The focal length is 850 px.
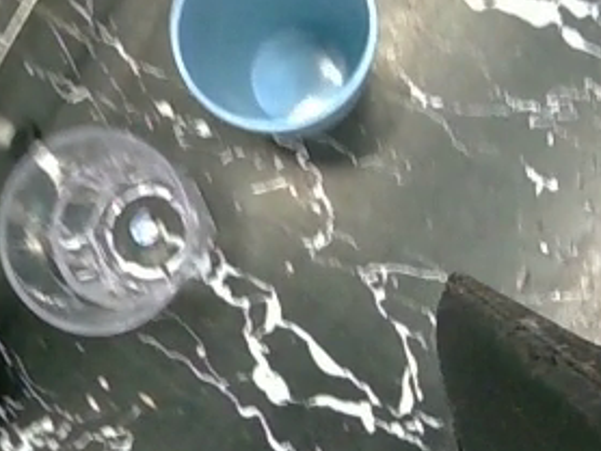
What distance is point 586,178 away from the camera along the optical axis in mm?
407

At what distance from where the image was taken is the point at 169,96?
1.402 feet

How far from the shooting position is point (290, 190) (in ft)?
1.38

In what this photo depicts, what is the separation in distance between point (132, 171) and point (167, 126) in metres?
0.03

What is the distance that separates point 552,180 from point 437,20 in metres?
0.09

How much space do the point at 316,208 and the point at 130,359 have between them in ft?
0.40

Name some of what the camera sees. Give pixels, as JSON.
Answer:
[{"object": "clear glass", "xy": [104, 229]}]

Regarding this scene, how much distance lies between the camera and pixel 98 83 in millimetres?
431

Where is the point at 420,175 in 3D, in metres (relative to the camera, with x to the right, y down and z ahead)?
(0.056, -0.024, 0.415)

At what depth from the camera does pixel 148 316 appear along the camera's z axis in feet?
1.34

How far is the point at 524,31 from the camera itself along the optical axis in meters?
0.41

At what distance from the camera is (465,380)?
0.13m

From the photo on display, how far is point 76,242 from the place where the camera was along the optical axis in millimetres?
428

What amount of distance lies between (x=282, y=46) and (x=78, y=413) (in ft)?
0.70

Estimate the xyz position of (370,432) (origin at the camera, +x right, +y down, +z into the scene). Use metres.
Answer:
(0.032, 0.098, 0.416)
